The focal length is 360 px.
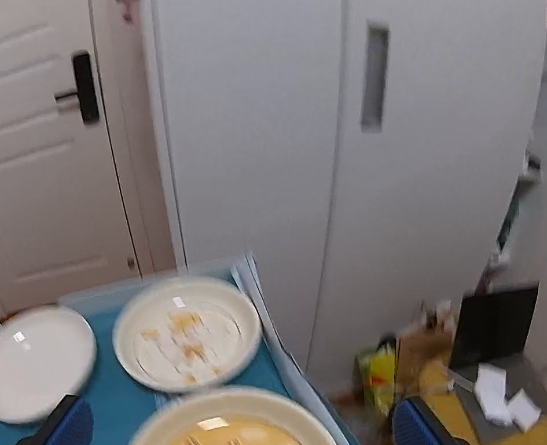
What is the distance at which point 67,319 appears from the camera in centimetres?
41.0

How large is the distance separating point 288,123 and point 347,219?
0.880 ft

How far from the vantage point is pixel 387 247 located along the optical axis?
2.861ft

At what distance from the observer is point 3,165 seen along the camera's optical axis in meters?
1.070

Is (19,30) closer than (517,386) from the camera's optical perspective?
No

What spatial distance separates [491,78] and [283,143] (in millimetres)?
579

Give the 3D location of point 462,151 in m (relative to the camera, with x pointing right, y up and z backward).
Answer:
(0.476, 0.198, -0.809)

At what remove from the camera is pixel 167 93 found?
20.88 inches

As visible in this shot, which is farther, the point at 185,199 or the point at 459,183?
the point at 459,183

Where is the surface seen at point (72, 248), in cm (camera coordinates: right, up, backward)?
(-84.3, -8.2, -134.1)

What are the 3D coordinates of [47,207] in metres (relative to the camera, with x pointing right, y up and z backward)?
(-0.886, 0.097, -1.219)

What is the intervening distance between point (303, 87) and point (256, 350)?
44.7 centimetres

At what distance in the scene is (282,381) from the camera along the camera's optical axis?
37.6cm

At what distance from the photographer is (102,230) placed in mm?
1357

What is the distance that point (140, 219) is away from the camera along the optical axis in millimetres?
1403

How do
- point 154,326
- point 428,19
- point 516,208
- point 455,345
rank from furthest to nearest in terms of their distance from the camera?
1. point 516,208
2. point 455,345
3. point 428,19
4. point 154,326

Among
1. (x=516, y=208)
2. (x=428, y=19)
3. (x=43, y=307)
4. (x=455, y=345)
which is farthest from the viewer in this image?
(x=43, y=307)

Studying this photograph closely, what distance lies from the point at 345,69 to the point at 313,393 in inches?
21.68

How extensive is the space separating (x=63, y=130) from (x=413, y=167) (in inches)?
44.86

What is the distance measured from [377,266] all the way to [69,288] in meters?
1.319

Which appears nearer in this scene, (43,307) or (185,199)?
(185,199)

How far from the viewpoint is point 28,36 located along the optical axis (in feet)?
2.963

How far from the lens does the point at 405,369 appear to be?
0.951m
